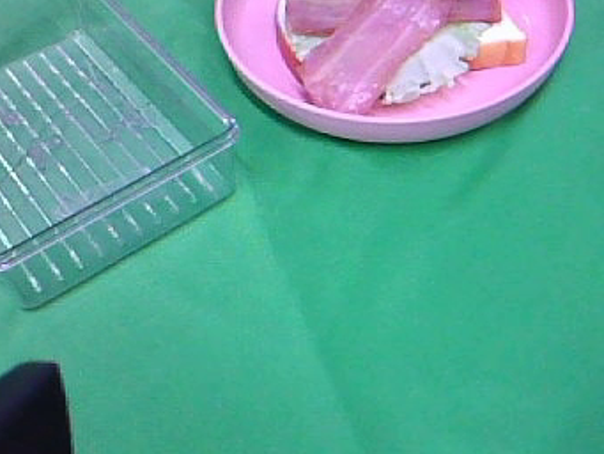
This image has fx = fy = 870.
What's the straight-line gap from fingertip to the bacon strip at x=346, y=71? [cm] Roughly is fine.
38 centimetres.
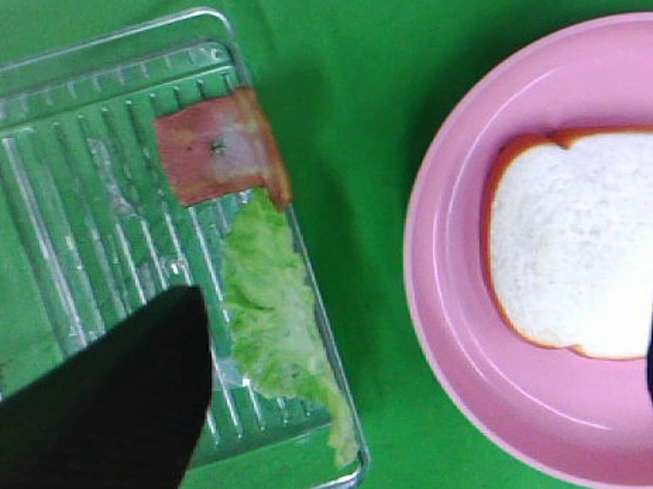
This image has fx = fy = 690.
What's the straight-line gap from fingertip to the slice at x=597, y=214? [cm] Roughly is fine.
19 centimetres.
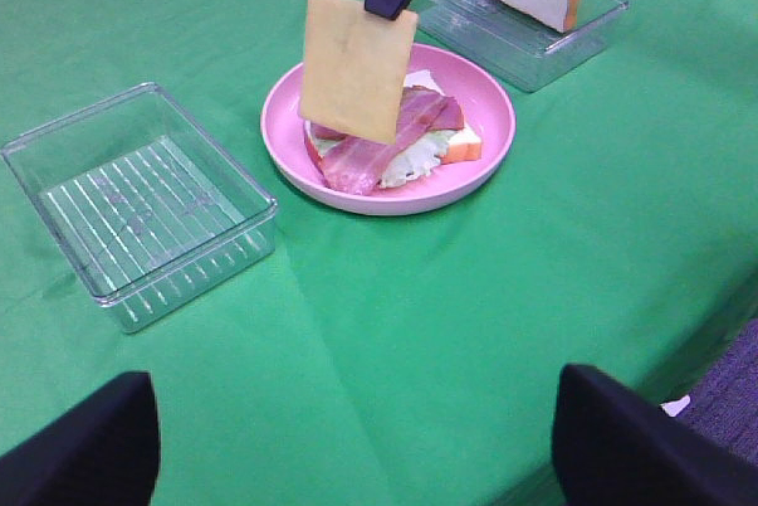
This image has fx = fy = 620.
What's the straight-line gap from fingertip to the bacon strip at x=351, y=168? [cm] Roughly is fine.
38 centimetres.
